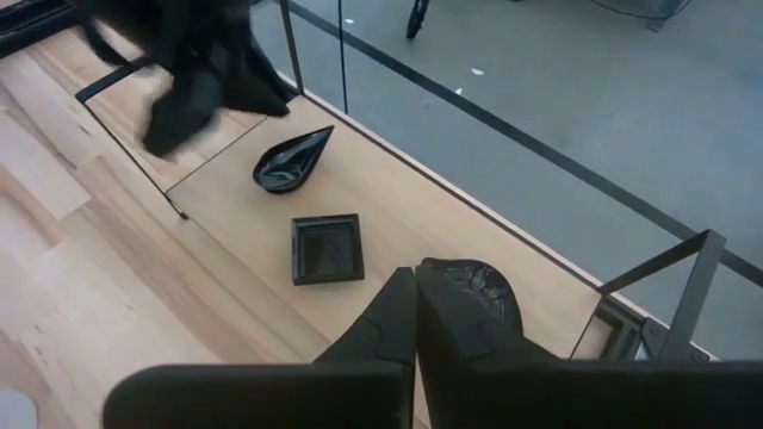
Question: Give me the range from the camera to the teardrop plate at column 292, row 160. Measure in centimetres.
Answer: Around 40.2 cm.

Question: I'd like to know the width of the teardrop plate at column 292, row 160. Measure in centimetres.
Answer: About 4.4 cm across.

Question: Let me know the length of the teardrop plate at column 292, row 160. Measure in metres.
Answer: About 0.094 m.

